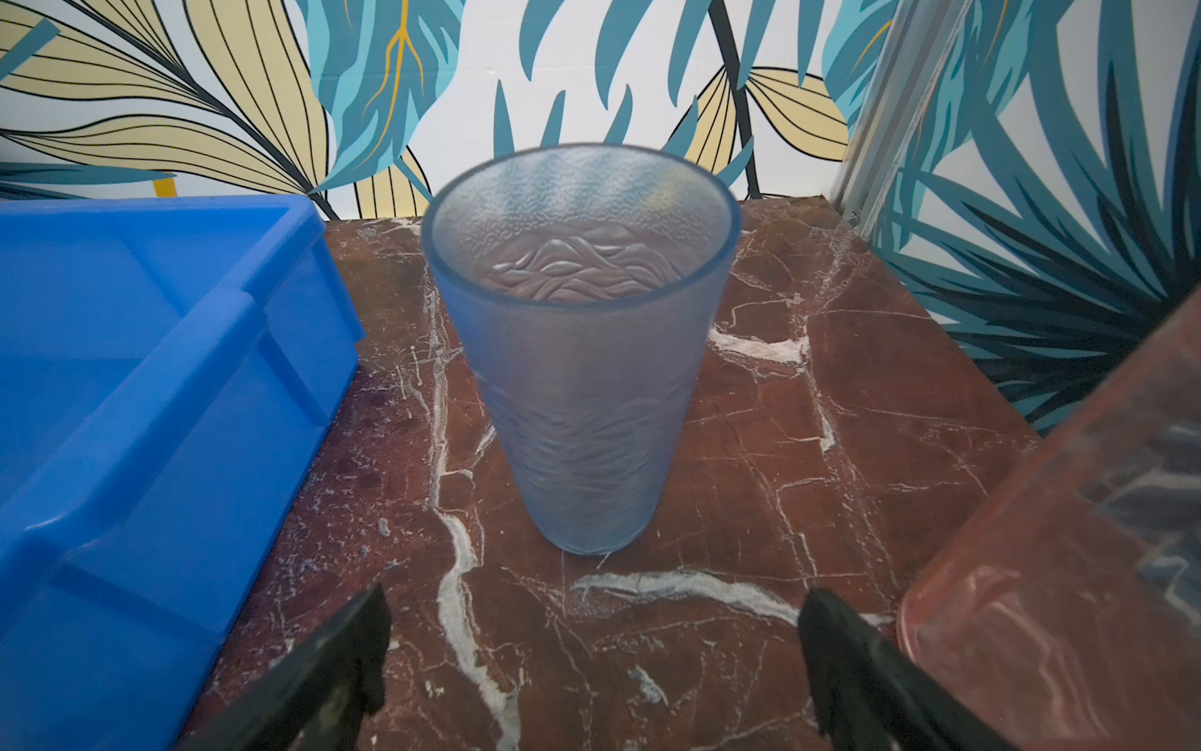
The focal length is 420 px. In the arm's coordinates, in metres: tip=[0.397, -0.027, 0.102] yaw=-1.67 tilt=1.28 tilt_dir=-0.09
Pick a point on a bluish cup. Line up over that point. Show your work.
Bluish cup: pixel (579, 352)
Where the gripper would land: (591, 701)
Gap right in the image ~ 0.000 m
Gap up in the image ~ 0.037 m
Image right, in the arm's axes = (cos(yaw), sin(yaw)) = (cos(-1.67), sin(-1.67)) = (-0.099, -0.995)
Image up, in the arm's axes = (-sin(yaw), cos(yaw)) = (0.995, -0.099)
Move = gap right * image right + gap up * image up = 0.000 * (-0.099, -0.995) + 0.037 * (0.995, -0.099) = (0.037, -0.004) m
Target = tip + move = (0.397, -0.027) + (0.037, -0.004) = (0.434, -0.031) m
Length of the move = sqrt(0.037**2 + (-0.004)**2) = 0.037 m
Lined up before moving (within 0.02 m)? 0.037 >= 0.02, so no
